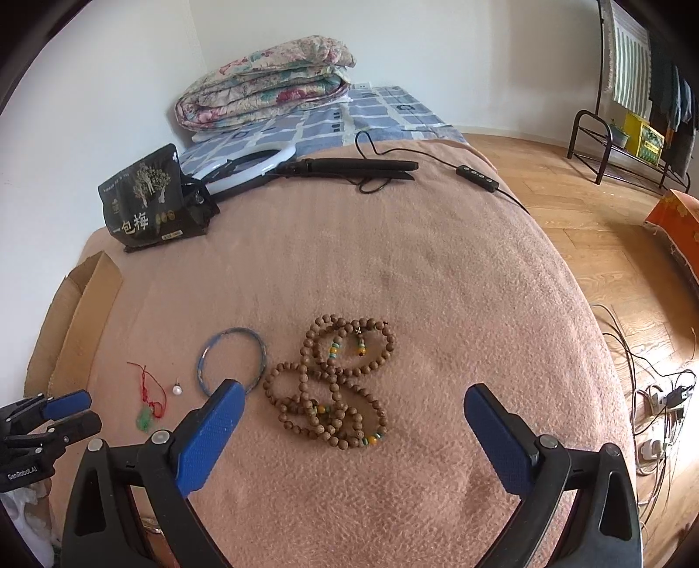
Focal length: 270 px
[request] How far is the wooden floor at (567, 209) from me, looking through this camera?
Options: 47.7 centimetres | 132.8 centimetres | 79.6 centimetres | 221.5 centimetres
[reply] 79.6 centimetres
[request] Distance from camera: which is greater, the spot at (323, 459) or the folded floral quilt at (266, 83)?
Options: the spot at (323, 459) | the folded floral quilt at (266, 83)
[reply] the folded floral quilt at (266, 83)
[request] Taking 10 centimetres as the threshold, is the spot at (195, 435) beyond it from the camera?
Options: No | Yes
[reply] No
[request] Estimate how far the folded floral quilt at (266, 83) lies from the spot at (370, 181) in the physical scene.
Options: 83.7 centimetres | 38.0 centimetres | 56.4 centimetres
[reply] 83.7 centimetres
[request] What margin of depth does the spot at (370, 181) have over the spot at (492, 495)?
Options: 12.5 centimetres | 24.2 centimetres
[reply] 24.2 centimetres
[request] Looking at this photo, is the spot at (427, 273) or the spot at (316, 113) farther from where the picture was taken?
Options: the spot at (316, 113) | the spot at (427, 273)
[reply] the spot at (316, 113)
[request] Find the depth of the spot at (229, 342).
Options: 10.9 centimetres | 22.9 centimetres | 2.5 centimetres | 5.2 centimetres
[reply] 22.9 centimetres
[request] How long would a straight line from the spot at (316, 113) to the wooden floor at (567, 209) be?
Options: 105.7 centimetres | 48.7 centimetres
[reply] 105.7 centimetres
